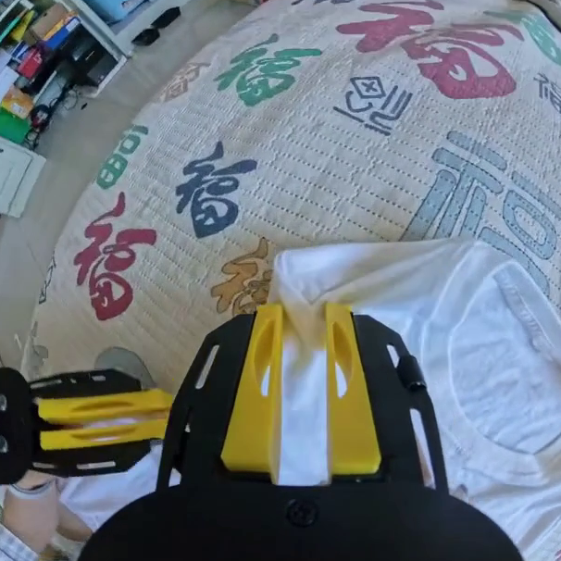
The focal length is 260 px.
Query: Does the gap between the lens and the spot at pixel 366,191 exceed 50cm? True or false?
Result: false
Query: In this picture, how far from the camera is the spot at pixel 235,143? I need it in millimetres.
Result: about 224mm
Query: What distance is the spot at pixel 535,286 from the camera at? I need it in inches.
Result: about 5.1in
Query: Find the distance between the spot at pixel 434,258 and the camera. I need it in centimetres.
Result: about 15.4cm
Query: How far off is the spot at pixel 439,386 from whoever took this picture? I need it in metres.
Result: about 0.146m
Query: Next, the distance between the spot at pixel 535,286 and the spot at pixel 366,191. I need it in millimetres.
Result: about 147mm
